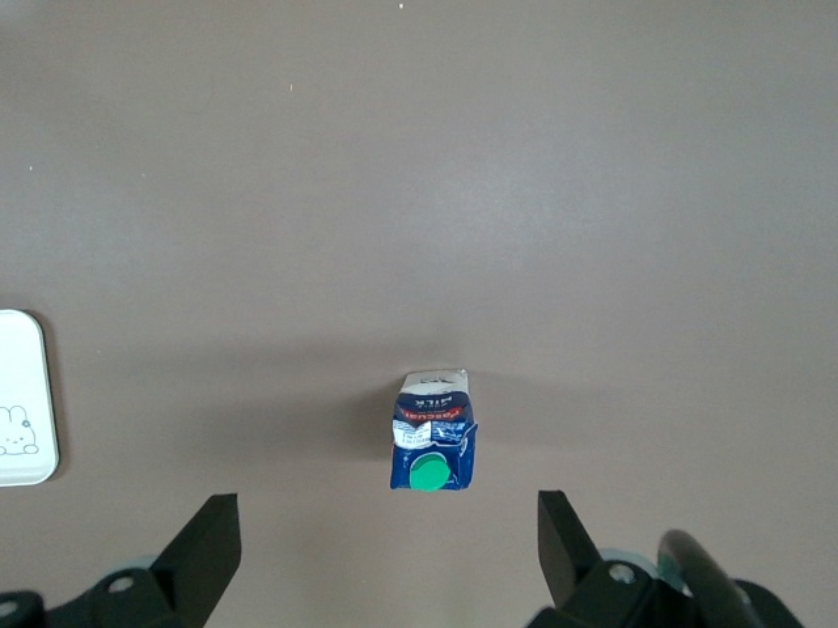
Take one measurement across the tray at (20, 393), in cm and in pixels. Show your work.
True span ≈ 21.6 cm
Edges: (30, 314), (30, 484)
Span in the image = 484 - 314 = 170 px
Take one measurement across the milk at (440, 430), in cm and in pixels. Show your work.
True span ≈ 7.7 cm
Edges: (391, 429), (477, 431)
Span in the image = √((477 - 391)² + (431 - 429)²) = 86 px
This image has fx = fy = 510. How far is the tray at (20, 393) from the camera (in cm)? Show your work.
Distance = focal length · true span / span in the image = 510 · 21.6 / 170 = 64.8 cm
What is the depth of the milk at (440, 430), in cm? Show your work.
Distance = focal length · true span / span in the image = 510 · 7.7 / 86 = 45.7 cm
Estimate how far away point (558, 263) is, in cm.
60.1
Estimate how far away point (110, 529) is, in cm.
64.6
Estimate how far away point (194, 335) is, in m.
0.617
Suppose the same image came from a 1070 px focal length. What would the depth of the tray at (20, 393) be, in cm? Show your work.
Distance = focal length · true span / span in the image = 1070 · 21.6 / 170 = 136.0 cm
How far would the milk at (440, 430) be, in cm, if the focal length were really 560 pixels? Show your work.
Distance = focal length · true span / span in the image = 560 · 7.7 / 86 = 50.1 cm
